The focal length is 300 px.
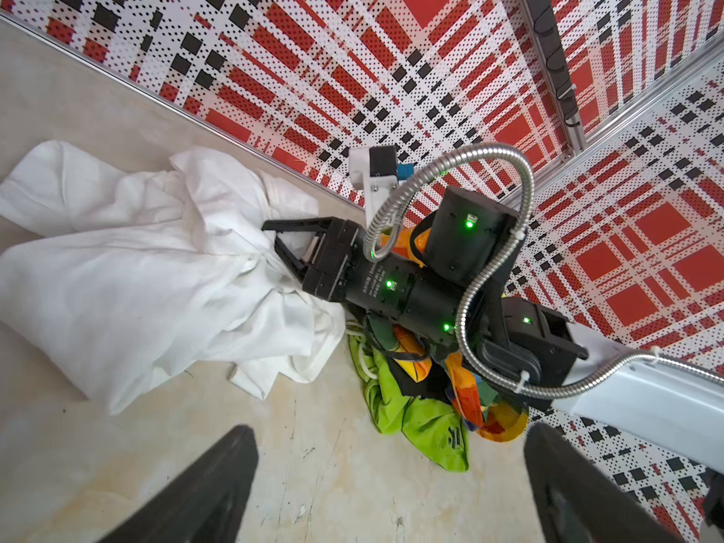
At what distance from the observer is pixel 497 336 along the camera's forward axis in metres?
0.221

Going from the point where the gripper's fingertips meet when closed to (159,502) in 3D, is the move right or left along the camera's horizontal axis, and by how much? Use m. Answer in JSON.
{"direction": "left", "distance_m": 0.050}

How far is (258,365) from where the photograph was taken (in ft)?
1.053

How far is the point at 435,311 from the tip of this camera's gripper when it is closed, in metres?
0.162

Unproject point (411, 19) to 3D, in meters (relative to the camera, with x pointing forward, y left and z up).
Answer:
(0.458, -0.078, 0.361)

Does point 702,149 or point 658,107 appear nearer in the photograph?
point 702,149

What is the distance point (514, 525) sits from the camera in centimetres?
47.8

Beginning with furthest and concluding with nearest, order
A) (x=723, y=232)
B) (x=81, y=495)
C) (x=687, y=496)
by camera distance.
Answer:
(x=723, y=232)
(x=687, y=496)
(x=81, y=495)

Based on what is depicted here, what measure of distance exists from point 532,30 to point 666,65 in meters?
0.466

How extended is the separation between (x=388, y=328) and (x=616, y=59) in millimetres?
721

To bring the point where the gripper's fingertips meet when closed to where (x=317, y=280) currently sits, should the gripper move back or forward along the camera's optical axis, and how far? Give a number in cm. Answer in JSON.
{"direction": "forward", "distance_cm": 15.6}

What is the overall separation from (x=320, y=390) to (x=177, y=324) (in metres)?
0.181

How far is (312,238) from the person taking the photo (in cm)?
30.6

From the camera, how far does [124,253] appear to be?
227 millimetres

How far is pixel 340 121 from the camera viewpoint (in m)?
0.576

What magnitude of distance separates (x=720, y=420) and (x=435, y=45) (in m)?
0.559

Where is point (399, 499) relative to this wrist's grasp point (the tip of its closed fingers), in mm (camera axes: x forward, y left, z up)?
(261, -37, -200)

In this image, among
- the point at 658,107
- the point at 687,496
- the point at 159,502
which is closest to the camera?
the point at 159,502

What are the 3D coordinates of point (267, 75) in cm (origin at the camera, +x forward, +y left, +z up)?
(48.6, 14.4, 28.4)

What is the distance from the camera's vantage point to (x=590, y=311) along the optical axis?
2.241 ft

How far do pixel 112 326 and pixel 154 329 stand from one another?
0.87 inches

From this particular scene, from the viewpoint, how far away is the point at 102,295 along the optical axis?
0.708 ft

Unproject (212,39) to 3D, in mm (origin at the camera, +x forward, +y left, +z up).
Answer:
(433, 201, 297)

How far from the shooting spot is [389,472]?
0.366 metres

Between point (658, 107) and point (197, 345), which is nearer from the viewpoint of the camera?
point (197, 345)

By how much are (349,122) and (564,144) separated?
57.5 centimetres

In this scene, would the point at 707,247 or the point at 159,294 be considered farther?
the point at 707,247
